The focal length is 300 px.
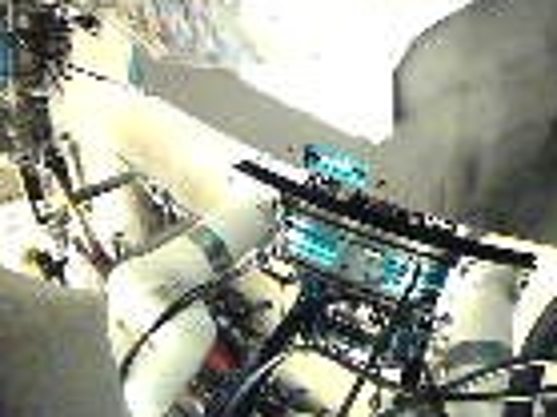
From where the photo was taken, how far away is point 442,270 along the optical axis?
495mm

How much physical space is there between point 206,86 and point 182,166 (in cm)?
176.0

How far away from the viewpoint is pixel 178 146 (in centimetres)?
212.2

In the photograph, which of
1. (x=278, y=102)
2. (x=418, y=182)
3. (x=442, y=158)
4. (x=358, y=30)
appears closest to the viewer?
(x=358, y=30)

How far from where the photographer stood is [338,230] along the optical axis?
0.572 m

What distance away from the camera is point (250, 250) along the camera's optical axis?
61.8 centimetres

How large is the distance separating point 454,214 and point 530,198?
0.316 feet

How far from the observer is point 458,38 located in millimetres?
235

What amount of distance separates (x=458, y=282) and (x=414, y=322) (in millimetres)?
206

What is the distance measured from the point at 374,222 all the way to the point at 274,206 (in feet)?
0.644

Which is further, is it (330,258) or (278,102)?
(330,258)

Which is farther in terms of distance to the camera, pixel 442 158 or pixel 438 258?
pixel 438 258

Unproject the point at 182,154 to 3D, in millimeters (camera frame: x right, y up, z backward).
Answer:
(-646, 310, -2127)

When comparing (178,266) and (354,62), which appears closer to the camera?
(354,62)

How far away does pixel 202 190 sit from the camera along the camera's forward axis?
7.007 feet

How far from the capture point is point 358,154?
15.06 inches

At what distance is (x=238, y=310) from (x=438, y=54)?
2559 mm

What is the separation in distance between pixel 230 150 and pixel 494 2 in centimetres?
165.4

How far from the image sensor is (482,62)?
0.232 meters

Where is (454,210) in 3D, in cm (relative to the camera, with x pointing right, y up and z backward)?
(20.7, -1.5, -34.1)

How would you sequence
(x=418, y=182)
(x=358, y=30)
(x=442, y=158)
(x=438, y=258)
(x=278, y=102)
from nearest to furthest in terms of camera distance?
(x=358, y=30) < (x=442, y=158) < (x=418, y=182) < (x=278, y=102) < (x=438, y=258)

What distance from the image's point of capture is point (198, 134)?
1916mm

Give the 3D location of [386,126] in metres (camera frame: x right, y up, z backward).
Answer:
(0.114, 0.086, -0.311)
